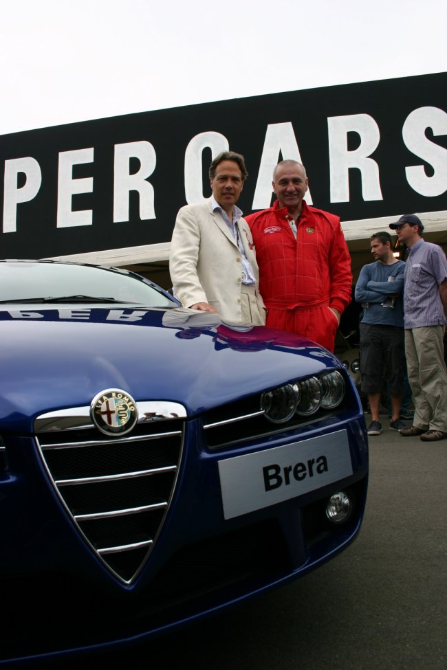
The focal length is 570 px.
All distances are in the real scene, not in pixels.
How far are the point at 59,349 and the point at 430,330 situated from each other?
12.1ft

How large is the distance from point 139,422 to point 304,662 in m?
0.77

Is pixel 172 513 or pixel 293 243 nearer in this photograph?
pixel 172 513

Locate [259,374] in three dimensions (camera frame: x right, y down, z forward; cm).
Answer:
(10, 10, 149)

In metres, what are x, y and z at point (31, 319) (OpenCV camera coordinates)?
(-0.60, -0.05, 1.79)

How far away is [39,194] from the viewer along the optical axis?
332 inches

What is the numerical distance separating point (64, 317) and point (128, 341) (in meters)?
0.38

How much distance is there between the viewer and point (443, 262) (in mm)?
4430

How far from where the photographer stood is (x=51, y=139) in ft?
27.8

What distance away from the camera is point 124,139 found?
26.8 ft

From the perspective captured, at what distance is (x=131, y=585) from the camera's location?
3.90ft

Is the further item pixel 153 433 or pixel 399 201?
pixel 399 201

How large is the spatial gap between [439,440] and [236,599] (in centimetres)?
347

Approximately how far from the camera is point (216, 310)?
2828 millimetres

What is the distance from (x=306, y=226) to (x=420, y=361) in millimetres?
1916

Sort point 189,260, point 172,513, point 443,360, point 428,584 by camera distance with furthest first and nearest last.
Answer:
1. point 443,360
2. point 189,260
3. point 428,584
4. point 172,513

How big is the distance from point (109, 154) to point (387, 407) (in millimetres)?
5225

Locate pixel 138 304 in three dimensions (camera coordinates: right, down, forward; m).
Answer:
(-0.35, -0.13, 2.36)

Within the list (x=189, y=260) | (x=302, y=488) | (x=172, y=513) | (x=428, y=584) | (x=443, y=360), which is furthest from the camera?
(x=443, y=360)

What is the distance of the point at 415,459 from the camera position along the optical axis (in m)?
3.74

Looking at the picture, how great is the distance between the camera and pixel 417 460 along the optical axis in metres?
3.69

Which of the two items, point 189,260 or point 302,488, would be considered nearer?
point 302,488

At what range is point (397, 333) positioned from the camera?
202 inches
